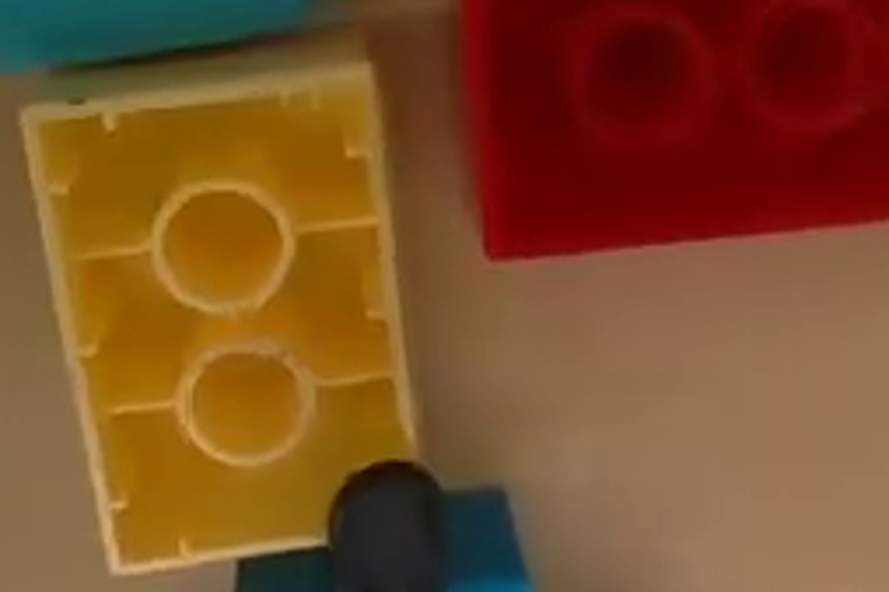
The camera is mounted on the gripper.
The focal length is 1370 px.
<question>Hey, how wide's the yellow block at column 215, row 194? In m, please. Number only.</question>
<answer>0.033</answer>
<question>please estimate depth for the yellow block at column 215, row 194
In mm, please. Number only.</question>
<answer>134</answer>
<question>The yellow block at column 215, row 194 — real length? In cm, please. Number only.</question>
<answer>5.1</answer>
